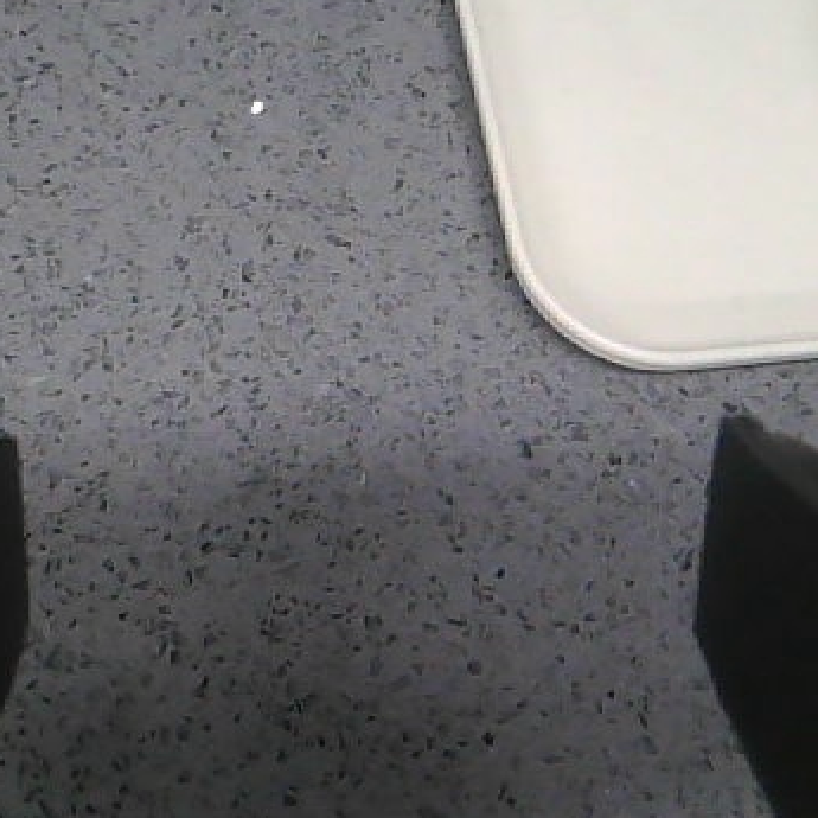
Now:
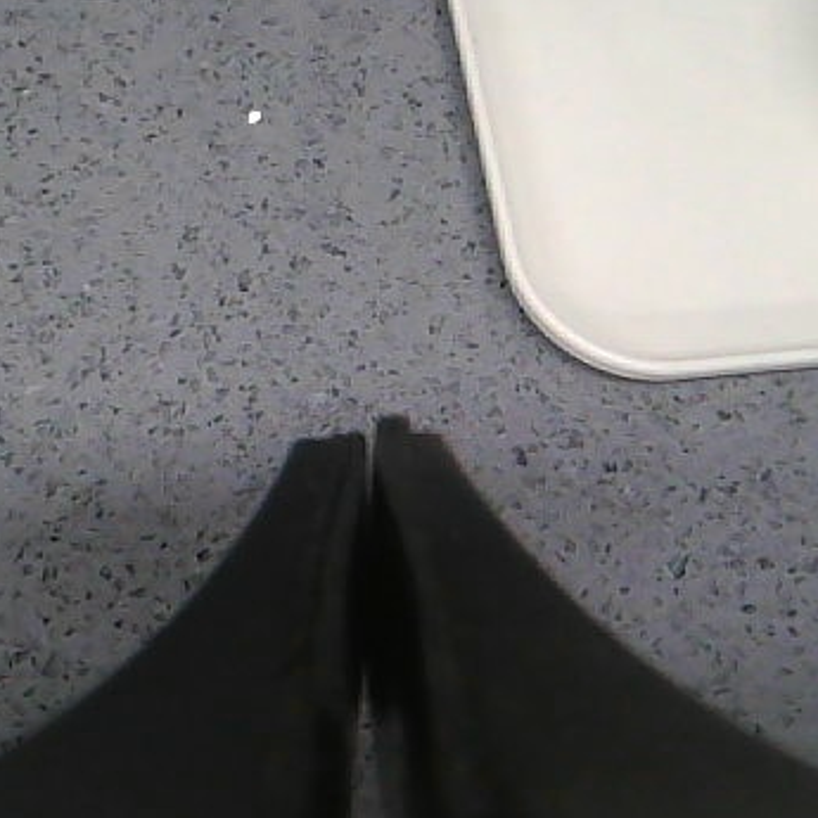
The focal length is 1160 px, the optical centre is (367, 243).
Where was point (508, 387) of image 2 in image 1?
[513, 379]
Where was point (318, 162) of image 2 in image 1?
[322, 152]
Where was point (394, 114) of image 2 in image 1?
[398, 105]
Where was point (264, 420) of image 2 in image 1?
[267, 412]
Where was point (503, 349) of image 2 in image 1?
[508, 340]
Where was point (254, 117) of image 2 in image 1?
[258, 107]
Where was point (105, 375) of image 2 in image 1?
[108, 367]
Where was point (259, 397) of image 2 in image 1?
[263, 388]
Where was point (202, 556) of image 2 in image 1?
[206, 548]
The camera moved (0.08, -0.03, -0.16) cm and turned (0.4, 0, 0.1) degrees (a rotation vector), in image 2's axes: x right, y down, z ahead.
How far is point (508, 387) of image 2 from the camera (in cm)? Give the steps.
In image 1: (513, 379)
Lens distortion: small
Without the rotation = (513, 379) rotated by (-0.4, 0, -0.1) degrees = (513, 387)
Shift in x = 513 - 508 = 5 px, too small to triangulate
Estimated depth ≈ 26.9 cm
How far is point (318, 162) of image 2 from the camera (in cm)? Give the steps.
In image 1: (322, 152)
Lens distortion: small
Without the rotation = (322, 152) rotated by (-0.4, 0, -0.1) degrees = (322, 160)
Shift in x = 322 - 318 = 4 px, too small to triangulate
Estimated depth ≈ 29.2 cm
